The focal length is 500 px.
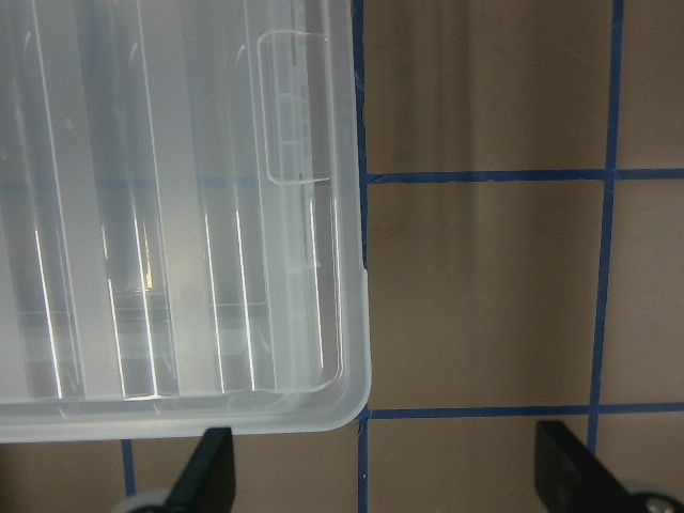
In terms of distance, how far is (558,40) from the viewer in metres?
0.45

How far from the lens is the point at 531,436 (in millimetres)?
515

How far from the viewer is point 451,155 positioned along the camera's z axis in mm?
469

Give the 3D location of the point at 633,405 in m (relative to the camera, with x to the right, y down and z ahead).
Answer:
(0.298, 0.154, 0.510)

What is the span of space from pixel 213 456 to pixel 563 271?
1.443 ft

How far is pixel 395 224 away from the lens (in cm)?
47.9

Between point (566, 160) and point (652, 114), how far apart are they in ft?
0.29

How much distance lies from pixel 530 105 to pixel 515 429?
323mm

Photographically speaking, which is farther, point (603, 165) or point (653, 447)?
point (653, 447)

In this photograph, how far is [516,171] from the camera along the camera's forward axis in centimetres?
47.2

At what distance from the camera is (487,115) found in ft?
1.52

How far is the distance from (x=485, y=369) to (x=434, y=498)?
152 mm

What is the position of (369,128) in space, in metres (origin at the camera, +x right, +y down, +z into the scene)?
(0.023, -0.119, 0.464)

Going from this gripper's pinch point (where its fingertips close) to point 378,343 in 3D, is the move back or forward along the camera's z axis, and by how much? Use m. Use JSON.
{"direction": "forward", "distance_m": 0.338}

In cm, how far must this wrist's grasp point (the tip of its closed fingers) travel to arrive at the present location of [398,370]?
35.0

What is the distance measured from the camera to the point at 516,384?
506mm

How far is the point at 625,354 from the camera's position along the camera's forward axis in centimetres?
50.2

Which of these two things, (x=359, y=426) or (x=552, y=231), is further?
(x=359, y=426)

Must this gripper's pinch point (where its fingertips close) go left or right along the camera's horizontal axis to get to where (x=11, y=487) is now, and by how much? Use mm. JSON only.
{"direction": "left", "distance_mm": 363}

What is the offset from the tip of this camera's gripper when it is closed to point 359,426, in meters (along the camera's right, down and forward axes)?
(0.004, 0.118, 0.353)

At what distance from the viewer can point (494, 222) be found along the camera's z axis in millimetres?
479

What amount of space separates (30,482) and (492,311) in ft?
1.68

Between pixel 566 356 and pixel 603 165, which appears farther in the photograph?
pixel 566 356

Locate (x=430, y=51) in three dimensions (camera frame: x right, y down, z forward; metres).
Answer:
(0.078, -0.187, 0.454)

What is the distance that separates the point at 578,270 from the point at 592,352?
0.282ft
